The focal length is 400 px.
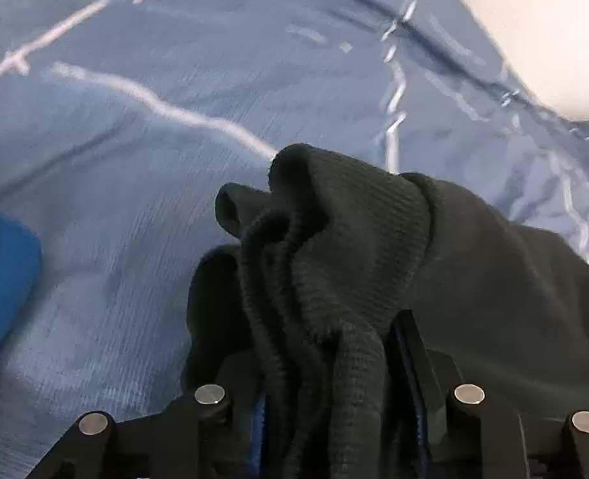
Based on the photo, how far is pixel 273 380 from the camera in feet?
0.285

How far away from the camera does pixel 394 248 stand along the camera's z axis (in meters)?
0.103

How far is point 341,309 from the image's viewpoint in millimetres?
90

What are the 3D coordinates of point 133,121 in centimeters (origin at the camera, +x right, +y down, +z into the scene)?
(-11.1, -7.8, 24.5)

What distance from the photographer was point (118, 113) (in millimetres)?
241

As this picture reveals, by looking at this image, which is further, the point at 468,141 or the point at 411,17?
the point at 411,17

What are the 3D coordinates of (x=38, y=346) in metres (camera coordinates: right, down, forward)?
(-0.109, 0.046, 0.138)

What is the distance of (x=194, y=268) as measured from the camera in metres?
0.202

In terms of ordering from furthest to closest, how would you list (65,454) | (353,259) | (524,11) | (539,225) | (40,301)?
(524,11) → (539,225) → (40,301) → (353,259) → (65,454)

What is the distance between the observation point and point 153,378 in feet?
0.512

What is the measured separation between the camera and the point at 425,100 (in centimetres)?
44.1

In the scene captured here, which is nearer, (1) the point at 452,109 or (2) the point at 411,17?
(1) the point at 452,109

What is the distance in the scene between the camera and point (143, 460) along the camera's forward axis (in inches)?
2.63

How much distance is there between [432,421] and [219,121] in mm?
249

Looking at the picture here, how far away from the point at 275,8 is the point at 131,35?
242 millimetres

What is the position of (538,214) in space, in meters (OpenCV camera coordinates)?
(0.280, -0.026, 0.396)

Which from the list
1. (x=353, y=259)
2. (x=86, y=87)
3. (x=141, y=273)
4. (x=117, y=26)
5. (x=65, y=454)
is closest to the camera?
(x=65, y=454)

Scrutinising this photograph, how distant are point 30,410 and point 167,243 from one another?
0.112 metres

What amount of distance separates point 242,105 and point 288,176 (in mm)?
206

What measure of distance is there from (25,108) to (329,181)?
9.25 inches

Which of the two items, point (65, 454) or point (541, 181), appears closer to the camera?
point (65, 454)

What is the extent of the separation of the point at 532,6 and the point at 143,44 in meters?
1.040

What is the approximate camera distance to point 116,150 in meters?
0.230
